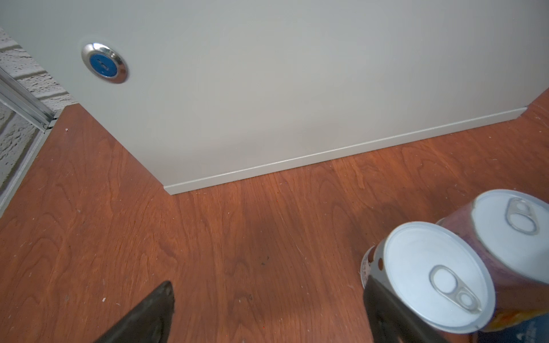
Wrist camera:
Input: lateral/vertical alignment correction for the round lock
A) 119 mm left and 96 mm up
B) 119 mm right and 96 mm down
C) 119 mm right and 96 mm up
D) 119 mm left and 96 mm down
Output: A
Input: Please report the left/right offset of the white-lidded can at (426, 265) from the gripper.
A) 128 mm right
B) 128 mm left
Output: A
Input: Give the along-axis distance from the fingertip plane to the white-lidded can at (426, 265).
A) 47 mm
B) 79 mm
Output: A
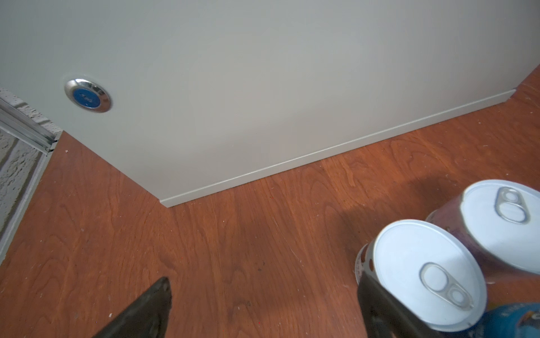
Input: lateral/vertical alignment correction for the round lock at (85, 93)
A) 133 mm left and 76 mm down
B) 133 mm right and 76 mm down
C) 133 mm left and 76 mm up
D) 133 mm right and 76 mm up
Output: C
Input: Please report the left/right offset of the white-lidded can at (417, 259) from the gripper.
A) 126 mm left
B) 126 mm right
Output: B
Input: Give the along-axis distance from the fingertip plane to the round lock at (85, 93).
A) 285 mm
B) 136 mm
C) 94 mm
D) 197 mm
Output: C
